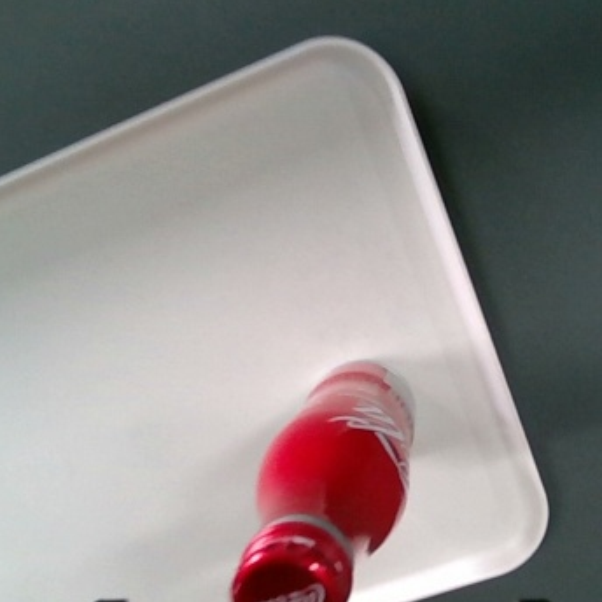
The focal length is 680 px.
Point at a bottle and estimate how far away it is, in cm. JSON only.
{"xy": [333, 482], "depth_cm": 19.1}
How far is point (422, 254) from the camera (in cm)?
29.5
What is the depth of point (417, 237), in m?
0.29
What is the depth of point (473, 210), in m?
0.29
